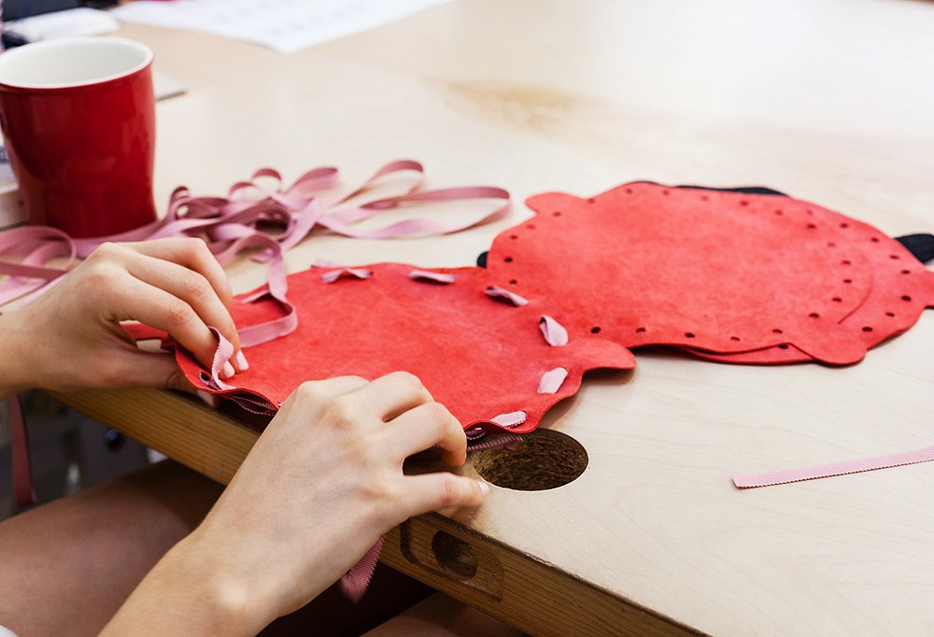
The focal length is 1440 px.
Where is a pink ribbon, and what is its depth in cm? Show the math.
Location: (361, 573)
Edge pixels: (347, 598), (382, 536)
Span in the image = √((382 − 347)² + (598 − 536)²) = 71 px
Physical span ≈ 3.0 cm
Depth = focal length × physical span ÷ span in the image = 1440 × 3.0 ÷ 71 = 60.8 cm
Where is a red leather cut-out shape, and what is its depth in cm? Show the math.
Location: (416, 342)
Edge pixels: (176, 353), (632, 360)
Span in the image = √((632 − 176)² + (360 − 353)²) = 456 px
Physical span ≈ 21.3 cm
Depth = focal length × physical span ÷ span in the image = 1440 × 21.3 ÷ 456 = 67.3 cm
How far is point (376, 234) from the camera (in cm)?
79.1
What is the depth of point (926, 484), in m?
0.602
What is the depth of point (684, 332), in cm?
68.3
